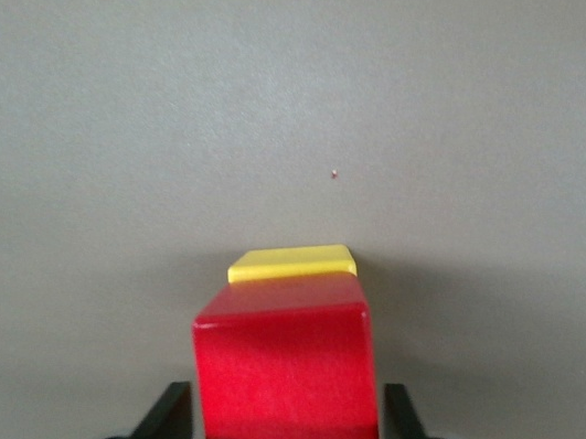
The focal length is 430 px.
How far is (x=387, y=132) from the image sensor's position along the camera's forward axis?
20.6 cm

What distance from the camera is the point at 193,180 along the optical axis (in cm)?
21.2

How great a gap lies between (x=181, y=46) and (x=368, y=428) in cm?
18.3

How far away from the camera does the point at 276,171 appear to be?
210 mm

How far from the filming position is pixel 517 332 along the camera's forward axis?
0.208 metres

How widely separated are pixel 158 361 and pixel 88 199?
8.9 centimetres

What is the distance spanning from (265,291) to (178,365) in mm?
103

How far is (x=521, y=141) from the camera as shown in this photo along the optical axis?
0.664 feet

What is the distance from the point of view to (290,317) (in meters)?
0.121

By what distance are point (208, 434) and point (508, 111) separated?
7.44 inches

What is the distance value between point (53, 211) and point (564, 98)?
0.836 feet

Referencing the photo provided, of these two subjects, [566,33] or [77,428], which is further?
[77,428]

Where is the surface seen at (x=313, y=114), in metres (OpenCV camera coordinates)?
(0.010, -0.050, 0.207)

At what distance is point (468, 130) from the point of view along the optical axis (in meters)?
0.203

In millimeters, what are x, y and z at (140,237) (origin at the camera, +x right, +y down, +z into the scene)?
(-75, 9, 216)

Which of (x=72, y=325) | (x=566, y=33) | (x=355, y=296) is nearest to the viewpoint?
(x=355, y=296)

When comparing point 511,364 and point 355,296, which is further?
point 511,364

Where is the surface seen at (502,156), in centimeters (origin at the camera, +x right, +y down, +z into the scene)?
(10.2, -3.1, 20.3)

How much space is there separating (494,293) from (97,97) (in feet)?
0.712

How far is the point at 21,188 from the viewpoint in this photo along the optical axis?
0.712ft

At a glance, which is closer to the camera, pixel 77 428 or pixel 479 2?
pixel 479 2

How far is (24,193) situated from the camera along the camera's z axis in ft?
0.713

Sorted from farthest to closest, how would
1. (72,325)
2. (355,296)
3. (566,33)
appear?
1. (72,325)
2. (566,33)
3. (355,296)
